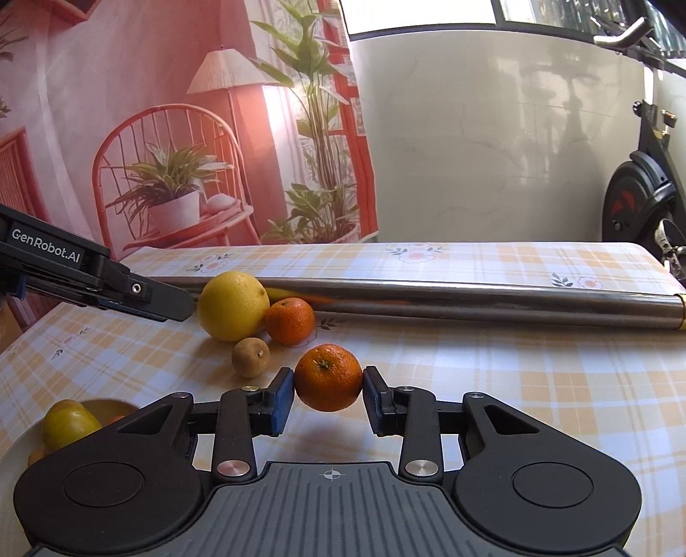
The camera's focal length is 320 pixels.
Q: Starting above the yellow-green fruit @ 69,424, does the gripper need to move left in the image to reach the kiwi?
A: No.
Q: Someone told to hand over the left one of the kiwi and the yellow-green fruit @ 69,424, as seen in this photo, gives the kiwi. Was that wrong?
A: Yes.
